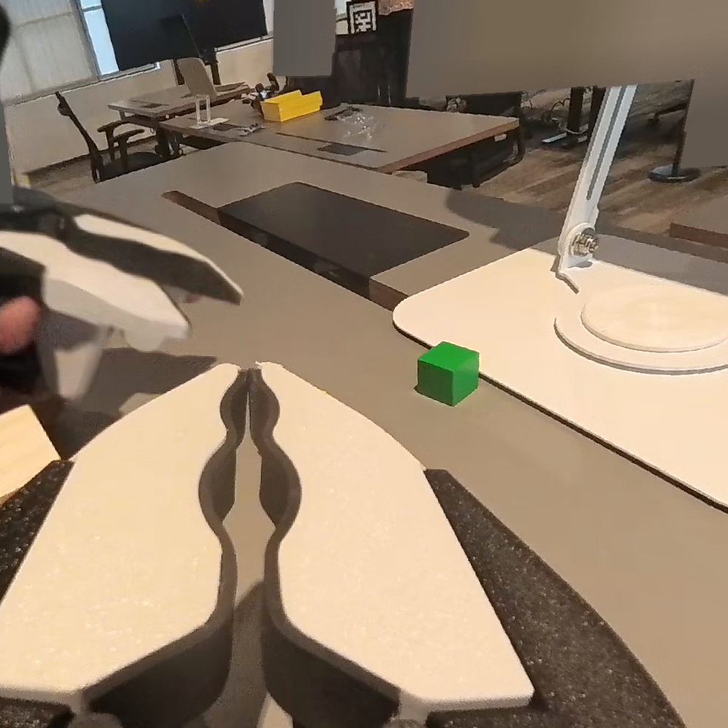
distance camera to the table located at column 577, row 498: 9.4 in
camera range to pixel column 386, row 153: 101.8 in
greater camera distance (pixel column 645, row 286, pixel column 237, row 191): pixel column 237, row 191
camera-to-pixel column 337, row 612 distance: 2.7 in
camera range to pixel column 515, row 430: 10.9 in
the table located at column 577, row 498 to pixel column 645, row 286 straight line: 6.2 in
